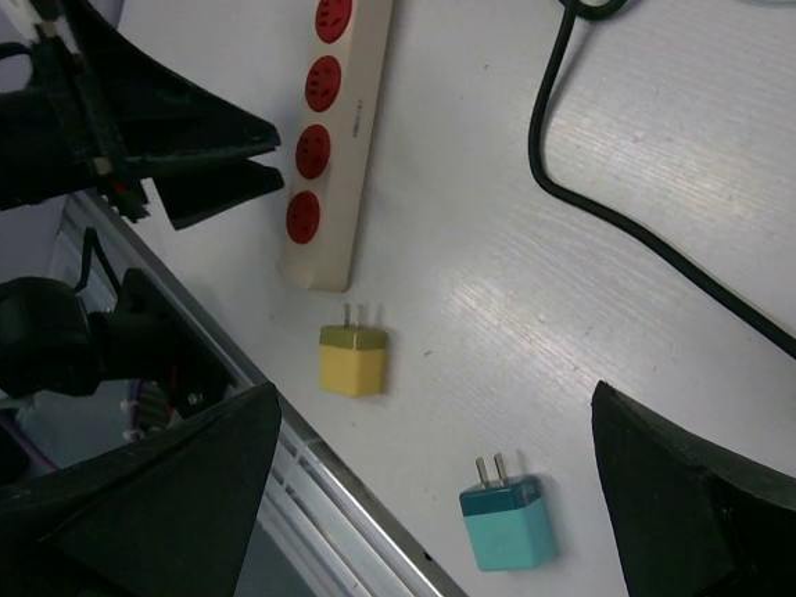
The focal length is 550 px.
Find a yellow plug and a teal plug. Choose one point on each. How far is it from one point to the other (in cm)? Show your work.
Yellow plug: pixel (354, 358), depth ~ 35.2 cm
Teal plug: pixel (509, 520), depth ~ 28.7 cm
Difference in the image plane ~ 12.5 cm
Depth difference = 35.2 - 28.7 = 6.5 cm
Straight-line distance = sqrt(difference in the image plane**2 + depth difference**2) = sqrt(12.5**2 + 6.5**2) = 14.1 cm
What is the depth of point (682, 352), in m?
0.264
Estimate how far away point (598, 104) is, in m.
0.288
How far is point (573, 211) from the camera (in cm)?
29.7
